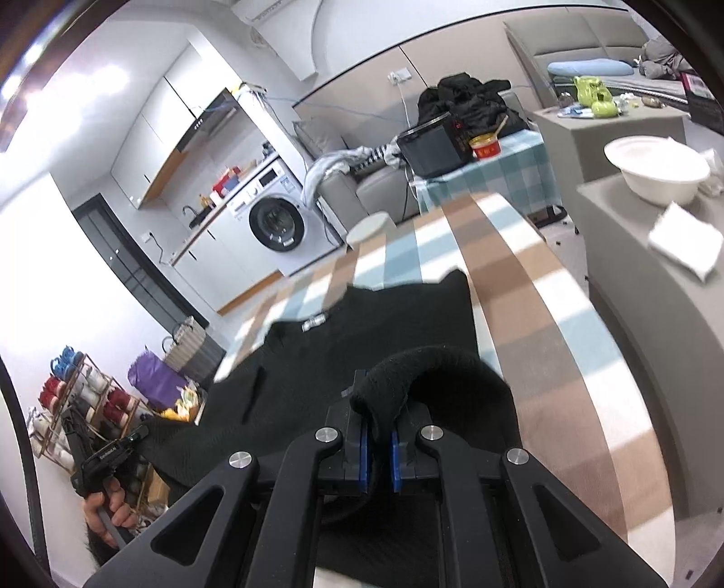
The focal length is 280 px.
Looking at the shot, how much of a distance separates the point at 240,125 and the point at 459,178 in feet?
8.088

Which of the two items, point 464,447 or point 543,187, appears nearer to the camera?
point 464,447

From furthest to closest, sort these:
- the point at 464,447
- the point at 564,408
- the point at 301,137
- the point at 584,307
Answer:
1. the point at 301,137
2. the point at 584,307
3. the point at 564,408
4. the point at 464,447

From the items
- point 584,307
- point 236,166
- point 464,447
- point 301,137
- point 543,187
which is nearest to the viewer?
point 464,447

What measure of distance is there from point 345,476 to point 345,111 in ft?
9.301

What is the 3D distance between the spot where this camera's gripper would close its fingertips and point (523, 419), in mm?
146

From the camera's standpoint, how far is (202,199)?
2.474 metres

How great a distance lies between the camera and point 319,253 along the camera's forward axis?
2.357 metres

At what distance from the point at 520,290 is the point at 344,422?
275 mm

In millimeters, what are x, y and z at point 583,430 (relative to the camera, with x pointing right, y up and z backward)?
(160, -90, -152)

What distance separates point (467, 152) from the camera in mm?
966

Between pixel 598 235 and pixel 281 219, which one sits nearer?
pixel 598 235

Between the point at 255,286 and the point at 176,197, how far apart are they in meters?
1.688

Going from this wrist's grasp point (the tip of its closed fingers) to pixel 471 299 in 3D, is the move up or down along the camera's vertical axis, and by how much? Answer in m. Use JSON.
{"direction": "up", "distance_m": 0.052}

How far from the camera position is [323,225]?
215.7cm

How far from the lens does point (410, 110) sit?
81.70 inches

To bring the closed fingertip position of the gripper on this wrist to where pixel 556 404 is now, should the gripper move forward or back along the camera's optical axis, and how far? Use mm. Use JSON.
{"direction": "forward", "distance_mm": 53}

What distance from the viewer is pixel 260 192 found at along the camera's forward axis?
200.1 centimetres

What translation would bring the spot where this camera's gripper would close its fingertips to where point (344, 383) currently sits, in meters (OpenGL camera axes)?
(-0.036, -0.049, -0.197)

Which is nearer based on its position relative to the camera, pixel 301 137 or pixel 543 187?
pixel 543 187

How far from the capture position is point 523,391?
0.209 metres

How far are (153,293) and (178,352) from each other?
1.648m

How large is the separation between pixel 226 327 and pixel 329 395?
2.744 metres

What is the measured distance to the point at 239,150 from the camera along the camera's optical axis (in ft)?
7.458

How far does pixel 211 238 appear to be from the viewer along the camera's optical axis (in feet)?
7.878

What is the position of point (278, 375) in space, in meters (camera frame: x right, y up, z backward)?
(-0.156, -0.103, -0.425)

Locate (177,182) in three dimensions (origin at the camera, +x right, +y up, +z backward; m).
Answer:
(-2.400, 1.580, -2.488)
